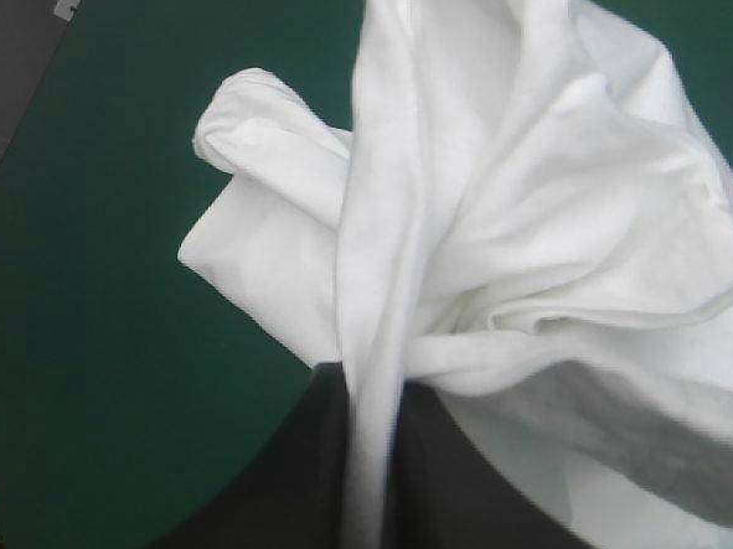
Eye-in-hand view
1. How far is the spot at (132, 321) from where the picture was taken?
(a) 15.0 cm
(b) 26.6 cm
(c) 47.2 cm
(c) 47.2 cm
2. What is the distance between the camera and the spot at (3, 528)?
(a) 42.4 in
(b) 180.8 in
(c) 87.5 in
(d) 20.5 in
(d) 20.5 in
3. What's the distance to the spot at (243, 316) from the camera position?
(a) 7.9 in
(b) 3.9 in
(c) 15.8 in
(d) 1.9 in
(c) 15.8 in
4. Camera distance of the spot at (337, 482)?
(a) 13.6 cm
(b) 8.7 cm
(b) 8.7 cm
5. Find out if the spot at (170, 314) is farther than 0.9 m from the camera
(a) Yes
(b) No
(b) No
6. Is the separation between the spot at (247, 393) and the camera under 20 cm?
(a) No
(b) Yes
(a) No
